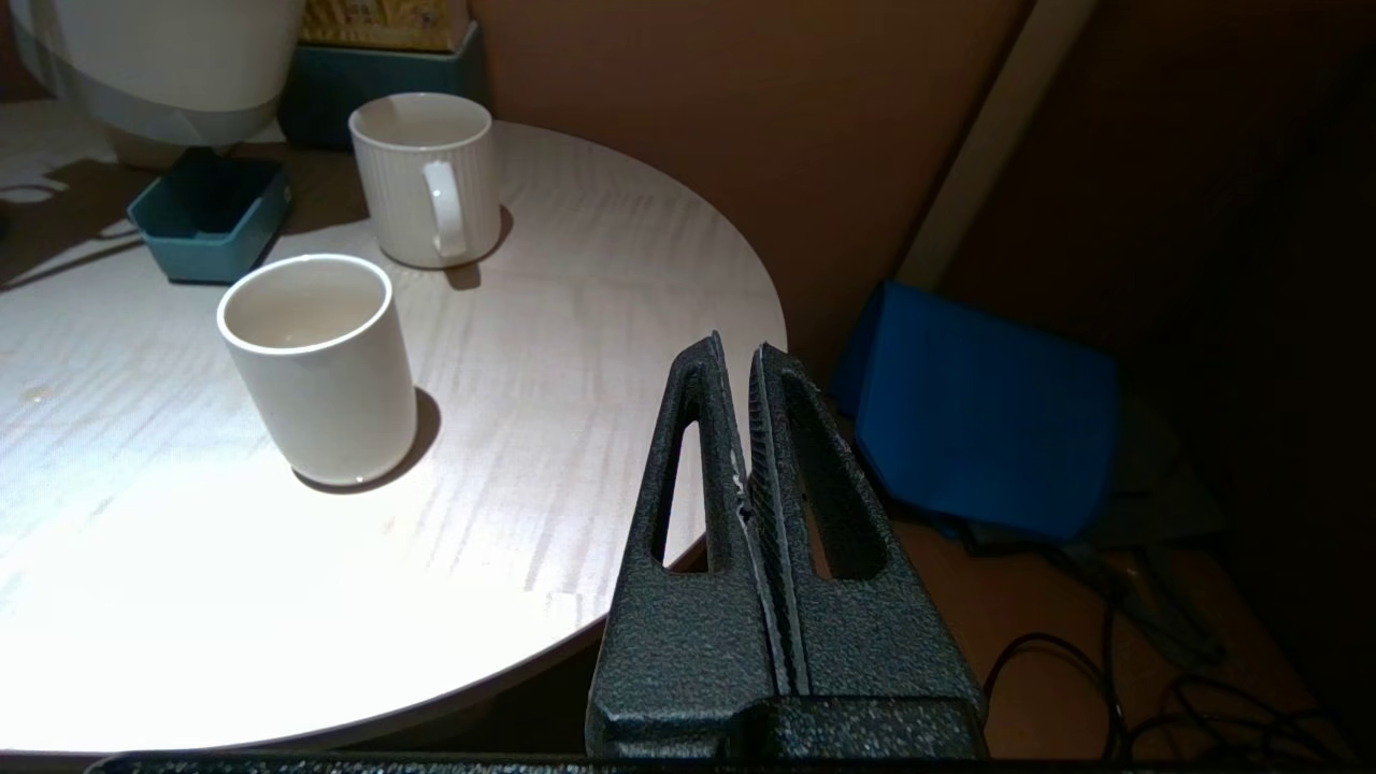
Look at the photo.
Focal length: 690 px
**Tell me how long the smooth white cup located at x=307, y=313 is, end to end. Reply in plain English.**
It's 11.6 cm long.

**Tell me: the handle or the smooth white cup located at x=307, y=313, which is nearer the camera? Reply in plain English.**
The smooth white cup, I think.

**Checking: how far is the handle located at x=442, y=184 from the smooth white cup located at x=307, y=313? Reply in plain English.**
That's roughly 14.5 cm.

